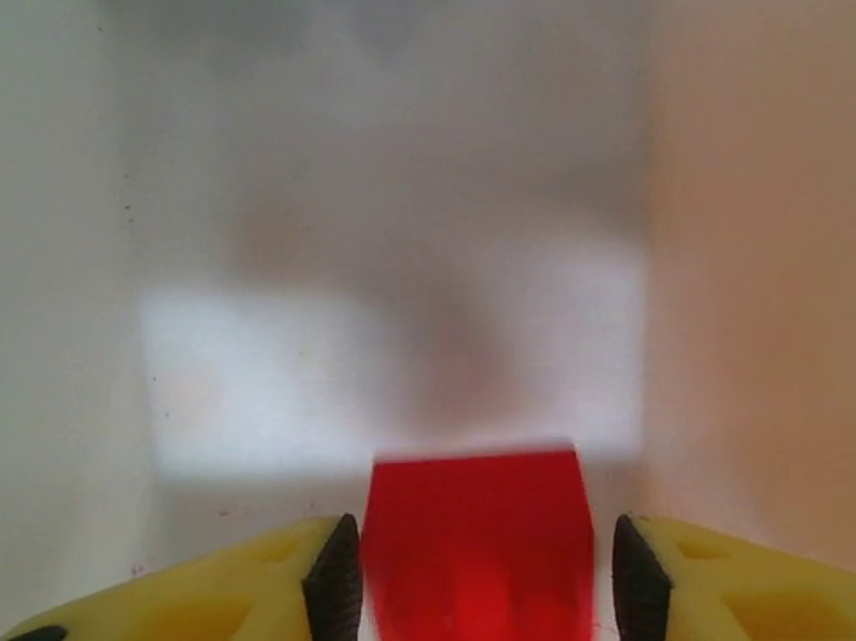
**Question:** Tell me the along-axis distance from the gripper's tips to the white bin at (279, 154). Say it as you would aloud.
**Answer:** Six centimetres.

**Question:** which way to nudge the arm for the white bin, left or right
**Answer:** Left.

